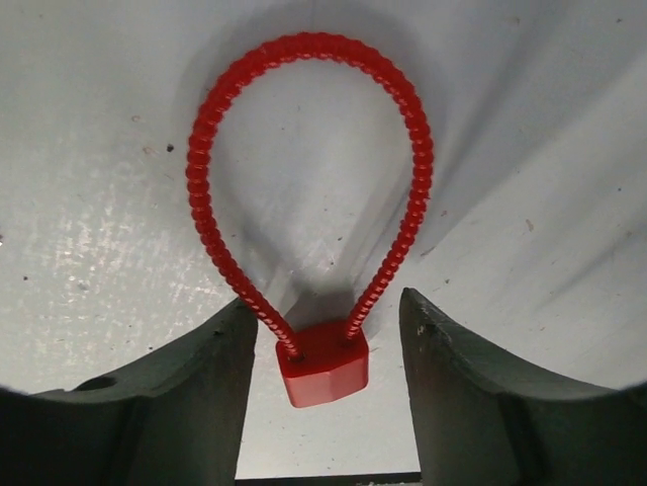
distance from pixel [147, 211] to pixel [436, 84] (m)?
0.080 m.
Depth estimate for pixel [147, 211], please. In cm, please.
11.6 cm.
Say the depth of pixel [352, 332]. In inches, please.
6.3 in.
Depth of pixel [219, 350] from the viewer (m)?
0.094 m.
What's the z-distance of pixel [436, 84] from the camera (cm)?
10.4 cm.
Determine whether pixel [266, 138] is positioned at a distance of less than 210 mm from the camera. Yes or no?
Yes.
